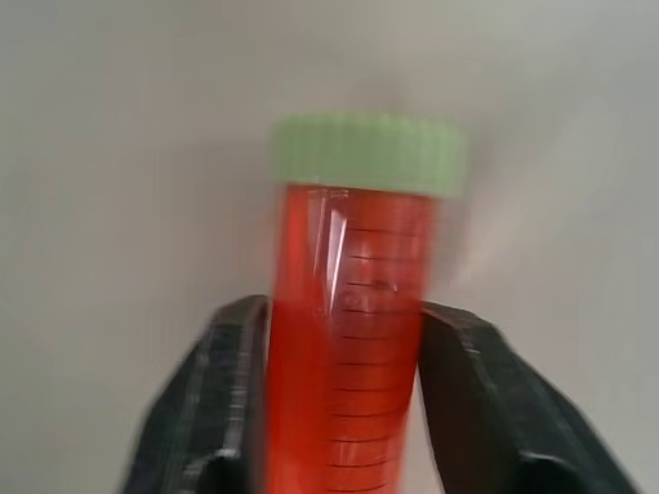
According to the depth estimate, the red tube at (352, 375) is 8.8 cm from the camera.
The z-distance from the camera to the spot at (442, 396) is 8.4 cm.
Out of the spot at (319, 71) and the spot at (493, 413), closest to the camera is the spot at (493, 413).
